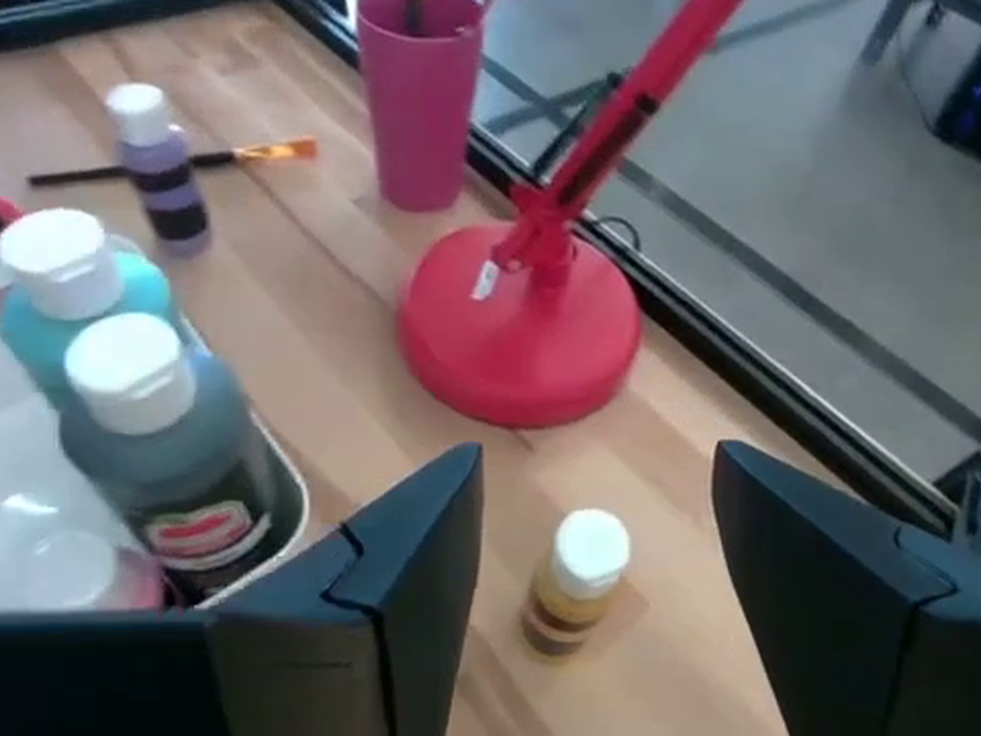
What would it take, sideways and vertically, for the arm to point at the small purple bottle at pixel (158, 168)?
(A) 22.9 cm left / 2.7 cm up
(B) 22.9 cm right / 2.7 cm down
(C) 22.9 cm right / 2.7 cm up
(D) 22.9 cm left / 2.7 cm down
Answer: (A) 22.9 cm left / 2.7 cm up
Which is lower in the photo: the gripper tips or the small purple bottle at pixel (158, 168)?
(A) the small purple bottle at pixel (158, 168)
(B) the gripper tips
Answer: (B) the gripper tips
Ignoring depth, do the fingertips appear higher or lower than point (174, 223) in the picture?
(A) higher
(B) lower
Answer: (B) lower
